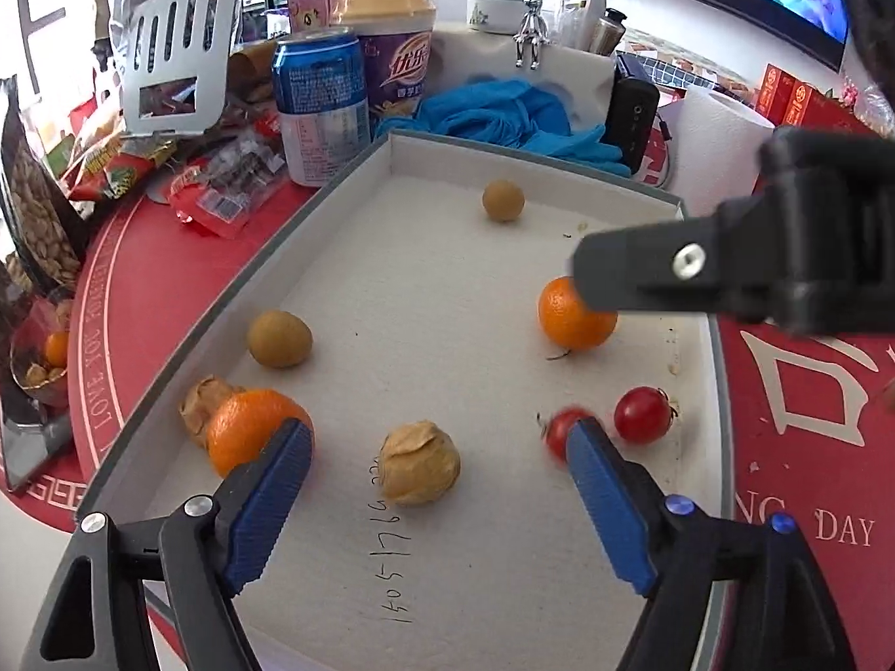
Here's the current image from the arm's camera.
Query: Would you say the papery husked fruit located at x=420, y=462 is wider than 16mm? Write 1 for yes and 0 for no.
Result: 1
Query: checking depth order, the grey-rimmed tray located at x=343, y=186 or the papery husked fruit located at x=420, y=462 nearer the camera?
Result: The papery husked fruit.
